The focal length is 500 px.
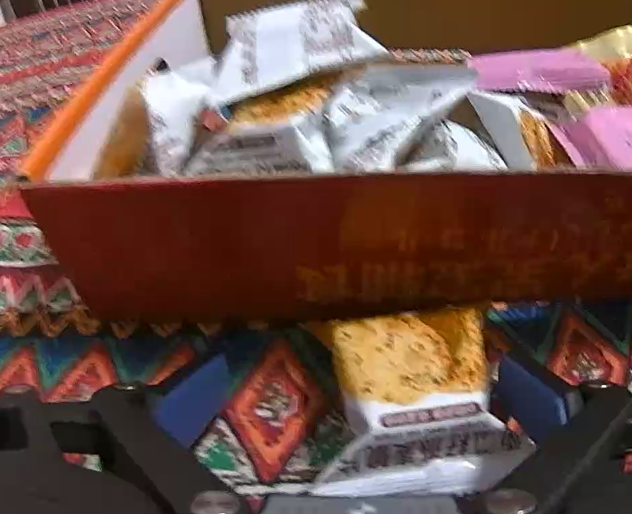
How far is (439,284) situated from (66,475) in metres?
0.125

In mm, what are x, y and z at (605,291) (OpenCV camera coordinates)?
(105, 14, 163)

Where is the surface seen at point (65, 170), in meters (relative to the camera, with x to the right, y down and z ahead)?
(-0.089, -0.029, 0.161)

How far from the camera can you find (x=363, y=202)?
0.133 metres

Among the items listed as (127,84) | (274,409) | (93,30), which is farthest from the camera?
(93,30)

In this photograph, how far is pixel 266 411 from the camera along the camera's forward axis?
0.159 meters

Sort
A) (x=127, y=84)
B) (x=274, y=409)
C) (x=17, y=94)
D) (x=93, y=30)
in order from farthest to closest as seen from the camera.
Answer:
(x=93, y=30) → (x=17, y=94) → (x=127, y=84) → (x=274, y=409)

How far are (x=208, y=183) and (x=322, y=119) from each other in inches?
1.88

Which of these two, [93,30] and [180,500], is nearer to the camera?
[180,500]

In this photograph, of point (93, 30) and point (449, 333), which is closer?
point (449, 333)

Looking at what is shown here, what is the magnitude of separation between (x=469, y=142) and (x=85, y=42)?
1.346 ft

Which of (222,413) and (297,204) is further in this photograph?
(222,413)

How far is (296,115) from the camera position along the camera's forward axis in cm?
15.1

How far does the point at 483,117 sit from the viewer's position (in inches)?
7.90

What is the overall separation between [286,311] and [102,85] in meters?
0.120

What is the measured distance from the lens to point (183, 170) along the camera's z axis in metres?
0.164

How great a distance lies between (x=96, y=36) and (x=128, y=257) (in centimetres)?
38.7

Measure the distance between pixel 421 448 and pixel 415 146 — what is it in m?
0.104

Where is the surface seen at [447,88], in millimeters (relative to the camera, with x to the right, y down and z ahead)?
(49, -64, 179)

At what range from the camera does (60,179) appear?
15.7 cm

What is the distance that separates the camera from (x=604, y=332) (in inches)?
6.46

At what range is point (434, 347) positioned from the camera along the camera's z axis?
138 mm

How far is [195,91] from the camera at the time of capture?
17.6cm
